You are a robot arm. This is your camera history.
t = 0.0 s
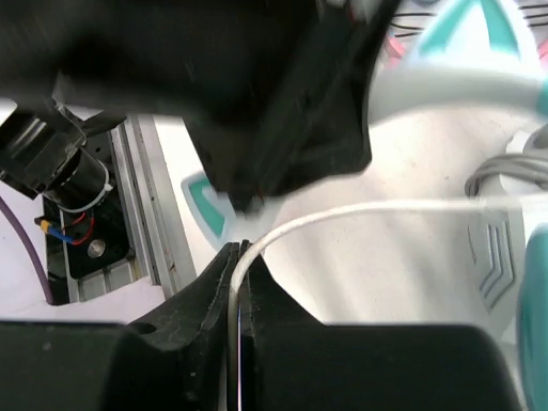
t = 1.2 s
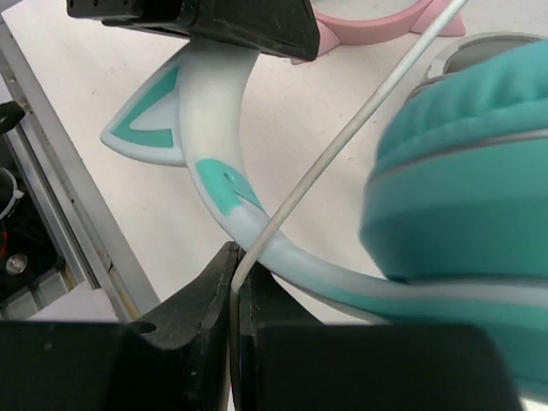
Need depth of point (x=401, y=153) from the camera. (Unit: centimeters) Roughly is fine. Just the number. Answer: 8
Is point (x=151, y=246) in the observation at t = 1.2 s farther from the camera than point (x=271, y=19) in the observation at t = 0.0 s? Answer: yes
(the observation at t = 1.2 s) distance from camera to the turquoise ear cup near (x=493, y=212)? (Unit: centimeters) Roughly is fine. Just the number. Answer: 6
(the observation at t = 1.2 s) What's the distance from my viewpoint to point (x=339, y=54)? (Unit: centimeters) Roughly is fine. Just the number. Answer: 43
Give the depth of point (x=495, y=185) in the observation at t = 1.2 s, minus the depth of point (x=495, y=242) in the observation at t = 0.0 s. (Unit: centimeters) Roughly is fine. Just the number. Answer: -21
